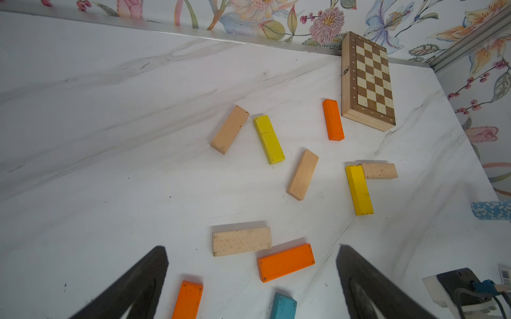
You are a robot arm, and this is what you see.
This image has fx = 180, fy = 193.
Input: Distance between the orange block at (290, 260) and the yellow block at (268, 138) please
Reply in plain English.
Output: Somewhere around 0.190 m.
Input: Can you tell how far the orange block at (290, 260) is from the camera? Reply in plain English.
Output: About 0.273 m.
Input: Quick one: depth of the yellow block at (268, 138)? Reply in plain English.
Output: That's 0.330 m.
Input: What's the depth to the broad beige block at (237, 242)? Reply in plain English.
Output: I'd say 0.262 m.
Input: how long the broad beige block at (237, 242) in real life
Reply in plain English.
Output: It measures roughly 0.087 m.
